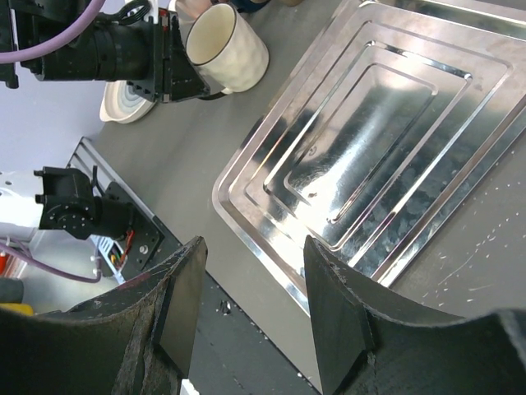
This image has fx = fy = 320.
lateral correction for the shiny silver metal tray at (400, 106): right by 15.0 cm
distance, fingertips to the mug at (227, 51): 32.9 cm
the shiny silver metal tray ahead of fingertips along the gripper's axis: 21.2 cm
